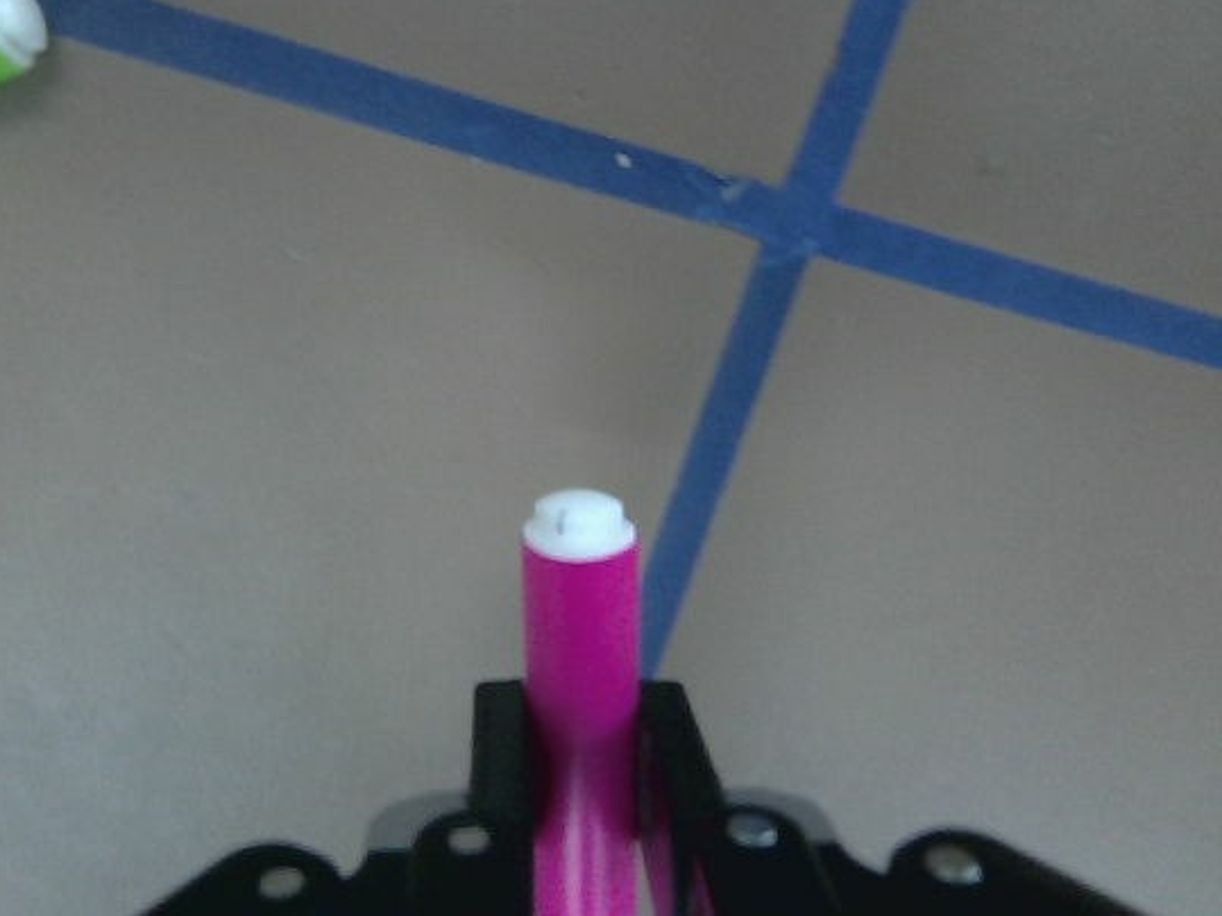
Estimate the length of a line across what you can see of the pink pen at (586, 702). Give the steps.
Real span: about 1.4 cm
Opposite edges: (529, 702), (635, 702)
Span in pixels = 635 - 529 = 106 px
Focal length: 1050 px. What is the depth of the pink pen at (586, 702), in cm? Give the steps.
Depth = focal length * real span / span in pixels = 1050 * 1.4 / 106 = 13.9 cm
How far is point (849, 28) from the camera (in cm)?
18.4
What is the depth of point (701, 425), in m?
0.201
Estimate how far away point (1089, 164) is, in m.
0.194
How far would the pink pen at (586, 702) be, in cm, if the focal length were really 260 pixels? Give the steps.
Depth = focal length * real span / span in pixels = 260 * 1.4 / 106 = 3.4 cm
